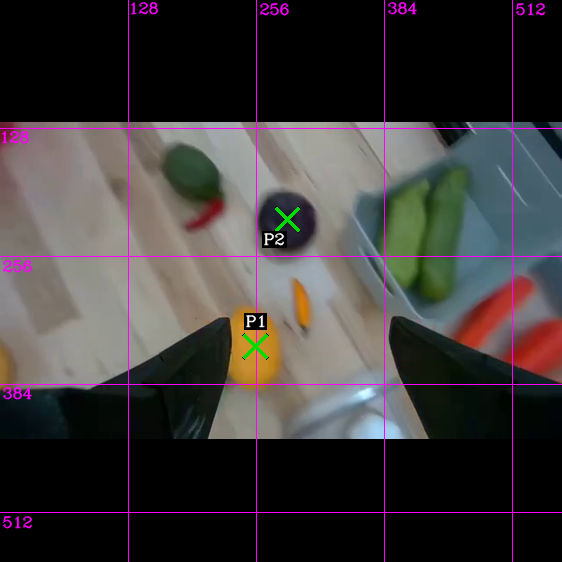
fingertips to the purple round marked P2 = 191 mm
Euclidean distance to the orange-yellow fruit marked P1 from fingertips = 163 mm
